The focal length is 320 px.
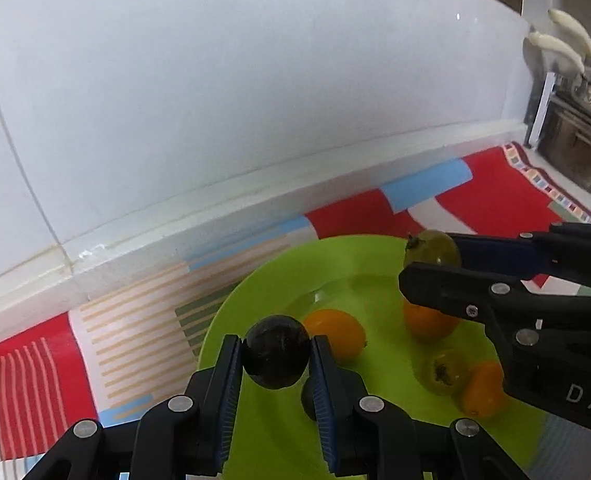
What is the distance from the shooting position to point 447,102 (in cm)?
31.9

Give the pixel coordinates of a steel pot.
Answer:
[586,157]

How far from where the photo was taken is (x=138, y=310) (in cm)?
20.0

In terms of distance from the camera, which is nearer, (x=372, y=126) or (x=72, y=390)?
(x=72, y=390)

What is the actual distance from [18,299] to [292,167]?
0.786 ft

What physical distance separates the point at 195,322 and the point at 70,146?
5.58 inches

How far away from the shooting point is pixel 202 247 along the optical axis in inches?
9.14

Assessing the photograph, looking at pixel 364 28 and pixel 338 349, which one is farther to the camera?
pixel 364 28

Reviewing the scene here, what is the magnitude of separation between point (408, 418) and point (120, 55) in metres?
0.207

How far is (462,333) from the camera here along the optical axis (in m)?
0.191

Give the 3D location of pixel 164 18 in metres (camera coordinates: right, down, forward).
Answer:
(-0.072, -0.129, 0.139)

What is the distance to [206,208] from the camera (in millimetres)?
229

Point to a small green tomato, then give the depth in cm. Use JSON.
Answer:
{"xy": [440, 370], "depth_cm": 15.3}

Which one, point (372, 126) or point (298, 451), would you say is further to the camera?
point (372, 126)

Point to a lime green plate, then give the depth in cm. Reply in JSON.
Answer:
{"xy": [279, 471], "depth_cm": 12.6}

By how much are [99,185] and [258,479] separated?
0.194 m

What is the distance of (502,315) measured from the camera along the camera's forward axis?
0.265 feet

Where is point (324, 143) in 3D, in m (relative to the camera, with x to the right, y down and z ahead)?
(0.025, -0.082, 0.264)

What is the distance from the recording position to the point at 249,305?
0.197m

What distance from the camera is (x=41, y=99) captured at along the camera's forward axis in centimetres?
12.3
